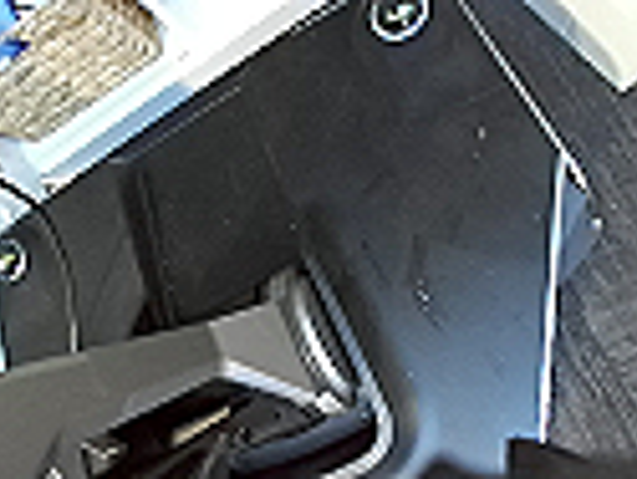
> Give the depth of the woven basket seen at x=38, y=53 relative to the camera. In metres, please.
About 0.61 meters.
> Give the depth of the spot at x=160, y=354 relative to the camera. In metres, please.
About 0.21 meters.
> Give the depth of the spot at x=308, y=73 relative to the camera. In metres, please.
About 0.47 meters.
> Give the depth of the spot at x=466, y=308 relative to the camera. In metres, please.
About 0.38 meters.
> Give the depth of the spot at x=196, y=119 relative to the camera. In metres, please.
About 0.56 meters.
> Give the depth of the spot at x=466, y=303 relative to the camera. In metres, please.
About 0.38 meters.
